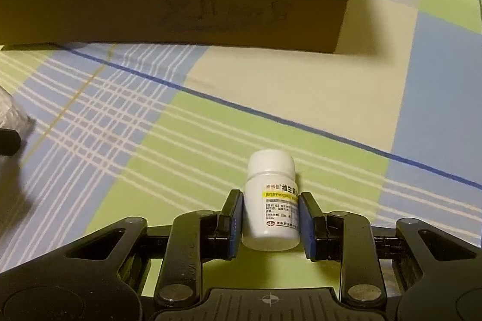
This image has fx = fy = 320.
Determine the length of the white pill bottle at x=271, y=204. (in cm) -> 4.5 cm
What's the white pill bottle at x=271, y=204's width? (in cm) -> 2.2 cm
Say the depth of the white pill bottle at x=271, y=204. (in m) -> 0.126 m
